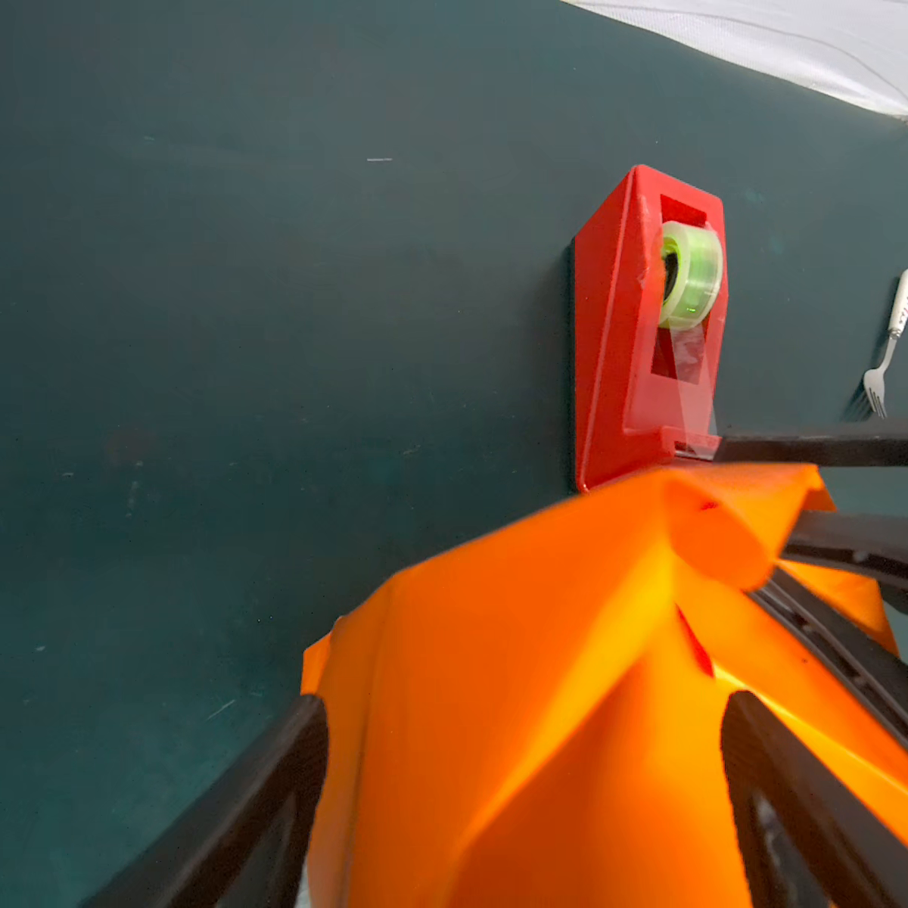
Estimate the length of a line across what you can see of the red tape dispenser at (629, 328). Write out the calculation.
True span ≈ 7.6 cm
Opposite edges: (575, 329), (723, 328)
Span in the image = √((723 - 575)² + (329 - 328)²) = 148 px
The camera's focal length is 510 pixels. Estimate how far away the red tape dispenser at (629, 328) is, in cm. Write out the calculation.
Depth = focal length × true span / span in the image = 510 × 7.6 / 148 = 26.2 cm
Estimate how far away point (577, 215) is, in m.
0.32
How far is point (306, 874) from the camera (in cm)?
9.1
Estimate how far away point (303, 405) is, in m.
0.23
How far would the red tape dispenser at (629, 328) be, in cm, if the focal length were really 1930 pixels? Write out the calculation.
Depth = focal length × true span / span in the image = 1930 × 7.6 / 148 = 99.1 cm
